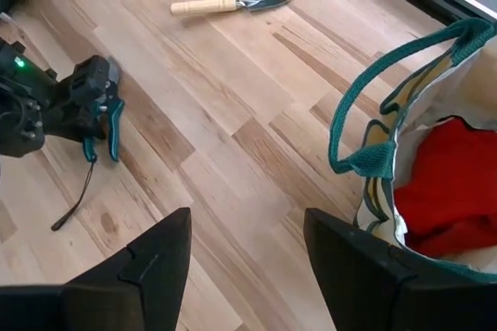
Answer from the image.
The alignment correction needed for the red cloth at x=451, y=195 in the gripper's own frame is 18.8 centimetres to the right and 6.1 centimetres down.
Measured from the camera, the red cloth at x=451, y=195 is 26.4 centimetres away.
